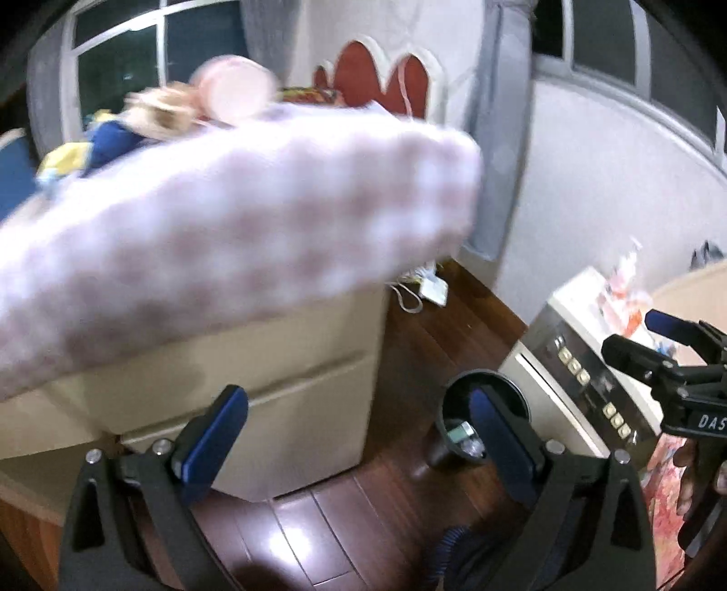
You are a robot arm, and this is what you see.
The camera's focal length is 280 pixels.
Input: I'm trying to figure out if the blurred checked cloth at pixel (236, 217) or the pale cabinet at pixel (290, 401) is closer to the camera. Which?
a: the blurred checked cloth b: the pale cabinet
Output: a: the blurred checked cloth
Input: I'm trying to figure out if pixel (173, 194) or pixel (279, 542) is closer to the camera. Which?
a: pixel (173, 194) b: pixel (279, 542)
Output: a: pixel (173, 194)
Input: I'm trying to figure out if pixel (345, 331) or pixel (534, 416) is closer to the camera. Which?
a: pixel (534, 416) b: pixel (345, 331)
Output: b: pixel (345, 331)
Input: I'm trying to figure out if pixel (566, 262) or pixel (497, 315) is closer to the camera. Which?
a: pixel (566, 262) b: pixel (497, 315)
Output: a: pixel (566, 262)
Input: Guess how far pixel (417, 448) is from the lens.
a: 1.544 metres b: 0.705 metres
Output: b: 0.705 metres
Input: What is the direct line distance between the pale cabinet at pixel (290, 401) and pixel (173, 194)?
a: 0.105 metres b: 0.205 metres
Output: b: 0.205 metres
